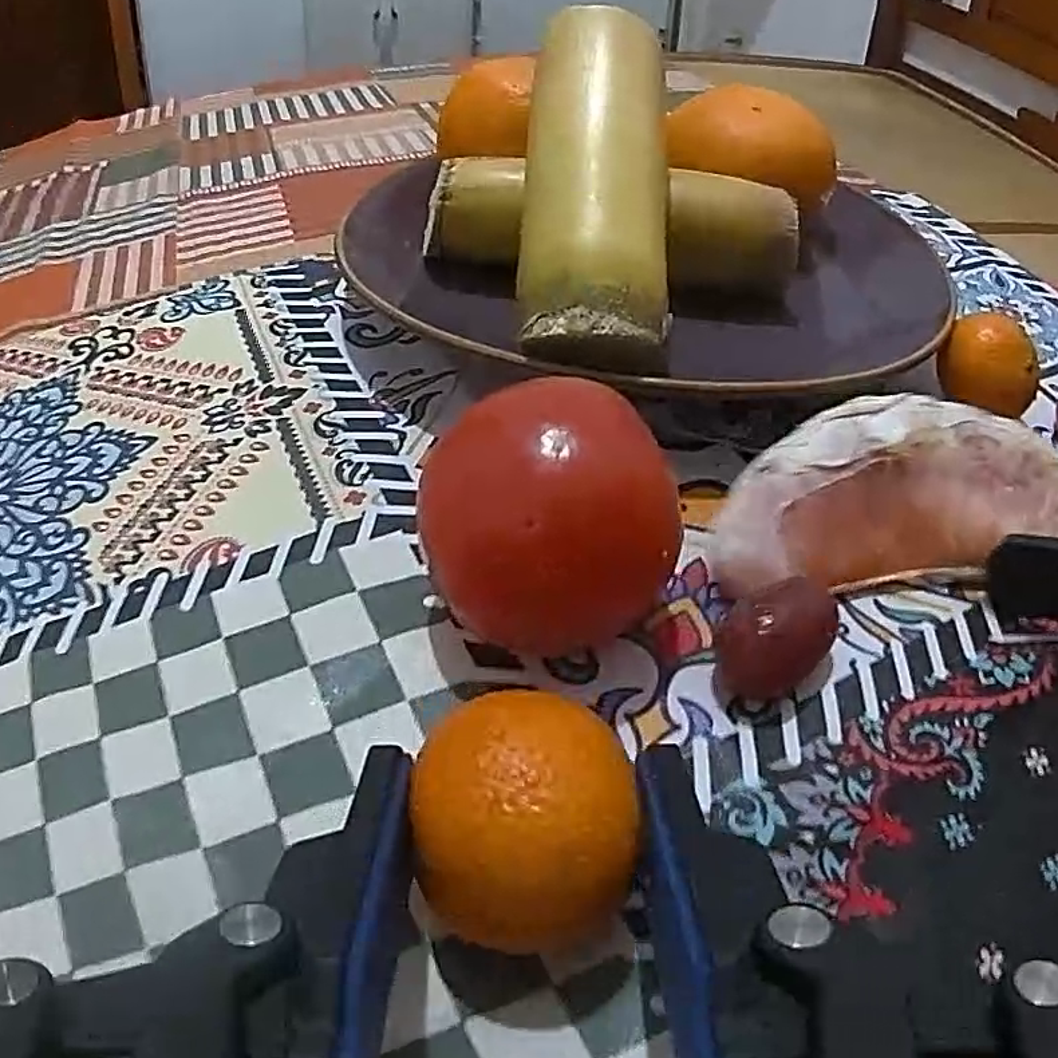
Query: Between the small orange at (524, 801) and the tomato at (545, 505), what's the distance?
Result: approximately 4.8 cm
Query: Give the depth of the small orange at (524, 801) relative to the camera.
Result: approximately 10.1 cm
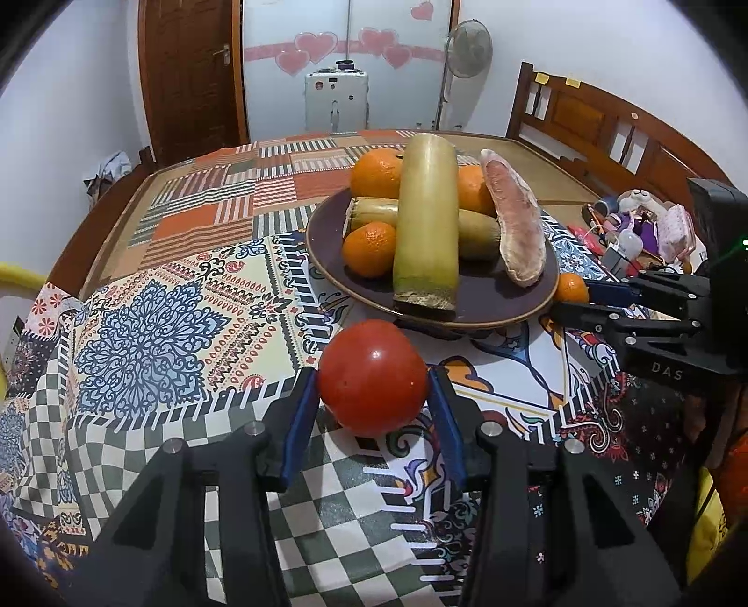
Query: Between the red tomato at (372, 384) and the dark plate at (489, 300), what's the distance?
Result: approximately 10.9 cm
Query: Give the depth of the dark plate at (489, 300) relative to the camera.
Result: approximately 17.5 cm
